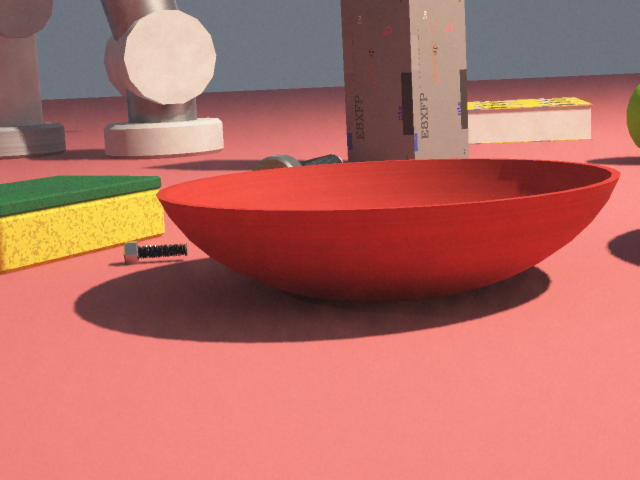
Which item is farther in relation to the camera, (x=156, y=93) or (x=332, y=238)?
(x=156, y=93)

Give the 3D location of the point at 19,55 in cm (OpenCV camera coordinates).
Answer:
(-33.5, -20.6, 120.0)

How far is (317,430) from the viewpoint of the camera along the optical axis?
0.774 ft

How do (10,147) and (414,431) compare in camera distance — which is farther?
(10,147)

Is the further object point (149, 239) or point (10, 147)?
point (10, 147)

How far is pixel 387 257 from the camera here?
0.324 metres

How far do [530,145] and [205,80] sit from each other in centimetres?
33.3

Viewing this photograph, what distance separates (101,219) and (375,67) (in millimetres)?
389

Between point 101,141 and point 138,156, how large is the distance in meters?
0.400

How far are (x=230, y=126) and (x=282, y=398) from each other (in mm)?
1475

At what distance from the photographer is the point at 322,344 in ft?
1.019

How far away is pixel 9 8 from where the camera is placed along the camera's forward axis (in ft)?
3.855

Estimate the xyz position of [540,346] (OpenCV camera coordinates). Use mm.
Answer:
(61, 29, 296)

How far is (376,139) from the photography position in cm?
85.0

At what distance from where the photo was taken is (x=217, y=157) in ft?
3.479

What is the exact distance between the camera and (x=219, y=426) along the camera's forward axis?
0.242 meters

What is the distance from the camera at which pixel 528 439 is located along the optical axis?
22.4 cm

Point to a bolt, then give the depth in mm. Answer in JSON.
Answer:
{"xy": [151, 252], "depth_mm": 463}
